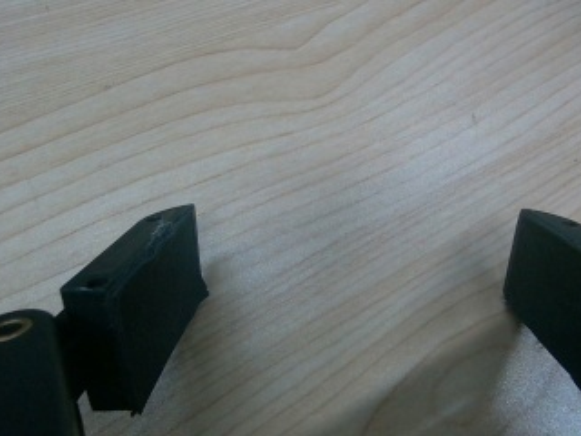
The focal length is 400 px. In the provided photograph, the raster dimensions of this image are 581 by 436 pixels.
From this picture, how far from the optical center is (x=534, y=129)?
4.74 inches

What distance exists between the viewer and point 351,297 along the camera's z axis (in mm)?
100

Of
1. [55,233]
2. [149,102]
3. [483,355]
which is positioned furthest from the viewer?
[149,102]

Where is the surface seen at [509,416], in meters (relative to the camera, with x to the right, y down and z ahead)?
(0.050, 0.045, 0.085)

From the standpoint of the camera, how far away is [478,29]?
0.467ft

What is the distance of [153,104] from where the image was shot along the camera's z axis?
0.438 ft

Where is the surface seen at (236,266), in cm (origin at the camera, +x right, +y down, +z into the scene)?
(-1.4, 1.3, 10.6)

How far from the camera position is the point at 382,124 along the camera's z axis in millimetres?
125

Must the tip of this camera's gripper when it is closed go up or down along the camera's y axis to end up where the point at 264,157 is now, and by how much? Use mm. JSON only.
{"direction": "up", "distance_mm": 26}

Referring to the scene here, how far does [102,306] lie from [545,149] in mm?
126

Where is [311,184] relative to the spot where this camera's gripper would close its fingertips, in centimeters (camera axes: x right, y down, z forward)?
(-1.1, -1.7, 0.4)

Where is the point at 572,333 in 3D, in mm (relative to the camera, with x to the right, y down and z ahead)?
(49, 20, 65)

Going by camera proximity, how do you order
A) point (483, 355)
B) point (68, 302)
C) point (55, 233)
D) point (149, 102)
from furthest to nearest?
point (149, 102), point (55, 233), point (483, 355), point (68, 302)

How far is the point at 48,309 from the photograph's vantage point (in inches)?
4.09

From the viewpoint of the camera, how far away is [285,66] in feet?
0.454

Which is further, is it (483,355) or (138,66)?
(138,66)

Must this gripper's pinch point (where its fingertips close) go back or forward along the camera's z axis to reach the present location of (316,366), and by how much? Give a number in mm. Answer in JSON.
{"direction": "back", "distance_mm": 19}

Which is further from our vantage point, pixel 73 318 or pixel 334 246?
pixel 334 246

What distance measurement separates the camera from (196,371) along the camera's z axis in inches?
3.73

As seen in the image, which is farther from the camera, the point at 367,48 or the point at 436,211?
the point at 367,48

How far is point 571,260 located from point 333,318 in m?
0.054

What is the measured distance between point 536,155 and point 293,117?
0.252ft

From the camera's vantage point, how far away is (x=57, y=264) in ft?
0.359

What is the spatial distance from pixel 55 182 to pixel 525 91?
0.502 ft

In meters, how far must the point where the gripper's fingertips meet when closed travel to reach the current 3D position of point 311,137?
0.036

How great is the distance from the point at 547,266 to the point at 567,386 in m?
0.038

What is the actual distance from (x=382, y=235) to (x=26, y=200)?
0.103 metres
